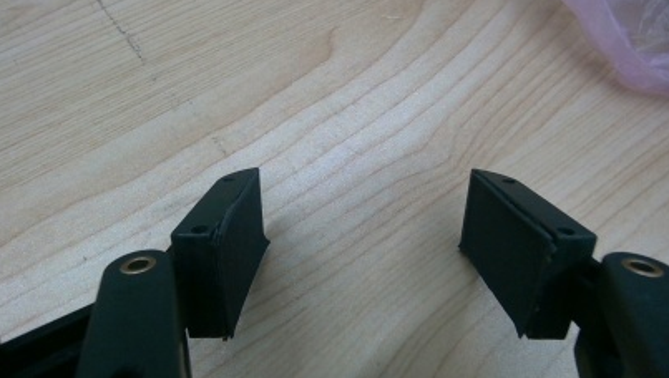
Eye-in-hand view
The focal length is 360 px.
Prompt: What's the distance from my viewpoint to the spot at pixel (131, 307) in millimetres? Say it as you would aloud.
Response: Fifty-seven millimetres.

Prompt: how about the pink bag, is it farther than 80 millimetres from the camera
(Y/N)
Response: Y.

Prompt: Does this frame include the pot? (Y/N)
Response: N.

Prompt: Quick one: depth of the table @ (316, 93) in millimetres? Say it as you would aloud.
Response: One hundred thirty-nine millimetres.

